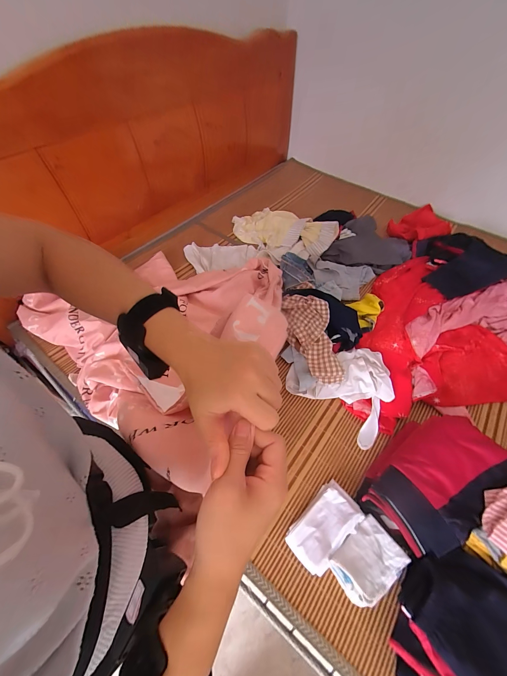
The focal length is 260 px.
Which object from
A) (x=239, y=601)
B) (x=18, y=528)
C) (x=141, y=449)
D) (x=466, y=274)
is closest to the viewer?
(x=18, y=528)

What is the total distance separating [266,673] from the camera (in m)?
0.824

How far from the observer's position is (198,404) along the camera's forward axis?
0.768ft

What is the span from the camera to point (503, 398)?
82.2 cm

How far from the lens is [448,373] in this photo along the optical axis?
81.2 cm

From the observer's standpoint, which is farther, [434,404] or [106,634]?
[434,404]

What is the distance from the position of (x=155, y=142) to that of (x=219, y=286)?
2.169 ft

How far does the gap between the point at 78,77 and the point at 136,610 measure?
1.192 metres

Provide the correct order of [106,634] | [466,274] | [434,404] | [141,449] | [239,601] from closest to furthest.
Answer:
[106,634] < [141,449] < [434,404] < [239,601] < [466,274]

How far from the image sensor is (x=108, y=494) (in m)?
0.318

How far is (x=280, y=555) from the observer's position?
60.4 cm

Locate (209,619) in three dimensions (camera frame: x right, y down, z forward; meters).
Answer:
(-0.029, 0.188, 0.176)

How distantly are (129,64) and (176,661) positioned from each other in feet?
4.133

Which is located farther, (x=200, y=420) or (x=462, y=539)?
(x=462, y=539)

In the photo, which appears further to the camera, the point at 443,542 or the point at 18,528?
the point at 443,542

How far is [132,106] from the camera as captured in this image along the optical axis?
94.1 cm

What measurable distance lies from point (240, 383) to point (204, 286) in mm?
857

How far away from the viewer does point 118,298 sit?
270 mm

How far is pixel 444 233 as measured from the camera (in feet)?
4.020

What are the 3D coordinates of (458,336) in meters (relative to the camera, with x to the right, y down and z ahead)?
(0.681, -0.006, 0.873)

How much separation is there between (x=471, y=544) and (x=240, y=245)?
1.202 meters

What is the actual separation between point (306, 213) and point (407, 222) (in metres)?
0.476

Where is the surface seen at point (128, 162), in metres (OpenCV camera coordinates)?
(-0.522, -0.737, 1.100)
